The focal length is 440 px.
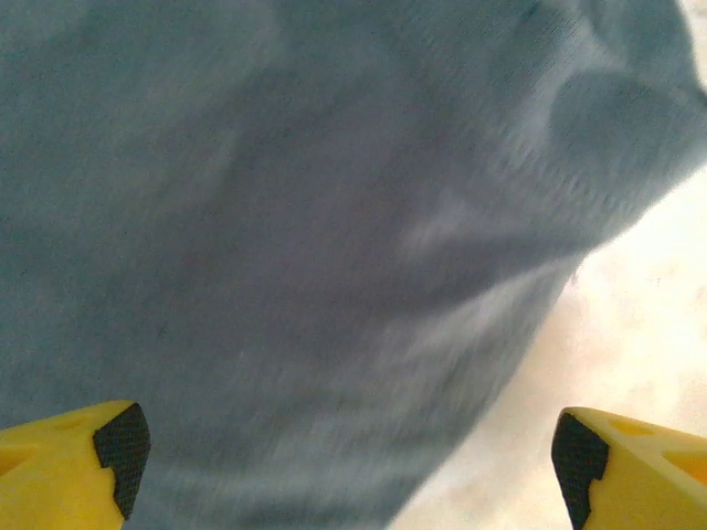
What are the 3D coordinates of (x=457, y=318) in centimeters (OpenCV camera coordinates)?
(3.1, 1.4, 12.0)

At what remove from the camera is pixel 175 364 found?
0.13 metres

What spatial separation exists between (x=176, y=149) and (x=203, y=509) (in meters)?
0.11

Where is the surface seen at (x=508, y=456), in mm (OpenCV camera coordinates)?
(47, 54, 124)

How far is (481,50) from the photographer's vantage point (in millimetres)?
107

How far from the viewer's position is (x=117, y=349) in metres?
0.13

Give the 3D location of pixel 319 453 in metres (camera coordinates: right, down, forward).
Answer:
(-0.008, 0.055, 0.129)

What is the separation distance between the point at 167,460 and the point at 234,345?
0.04m

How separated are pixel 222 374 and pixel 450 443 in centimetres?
6.8

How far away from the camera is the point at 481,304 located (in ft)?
0.39

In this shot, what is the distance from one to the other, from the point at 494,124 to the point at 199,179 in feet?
0.26

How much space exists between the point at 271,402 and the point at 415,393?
0.04 metres

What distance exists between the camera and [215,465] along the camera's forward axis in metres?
0.13

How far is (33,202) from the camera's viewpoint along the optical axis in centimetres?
12.7

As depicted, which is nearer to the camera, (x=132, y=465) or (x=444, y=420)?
(x=132, y=465)

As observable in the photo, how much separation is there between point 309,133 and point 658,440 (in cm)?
10.0

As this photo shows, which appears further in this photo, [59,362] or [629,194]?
[59,362]

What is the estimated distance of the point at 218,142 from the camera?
119mm

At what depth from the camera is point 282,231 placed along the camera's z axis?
0.391 ft

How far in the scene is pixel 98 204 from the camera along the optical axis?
0.410 ft
